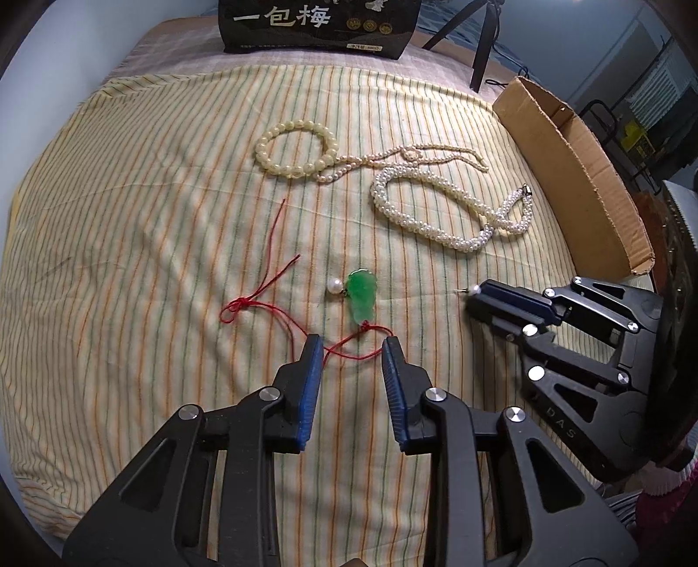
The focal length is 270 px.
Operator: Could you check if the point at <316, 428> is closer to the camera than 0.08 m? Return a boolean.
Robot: False
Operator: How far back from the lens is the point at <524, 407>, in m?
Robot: 0.142
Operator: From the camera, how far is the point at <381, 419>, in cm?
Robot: 12.8
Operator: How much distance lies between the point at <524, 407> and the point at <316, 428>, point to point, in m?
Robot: 0.141
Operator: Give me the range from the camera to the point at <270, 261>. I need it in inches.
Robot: 5.6
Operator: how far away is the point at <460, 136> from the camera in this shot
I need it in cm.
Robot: 21.9
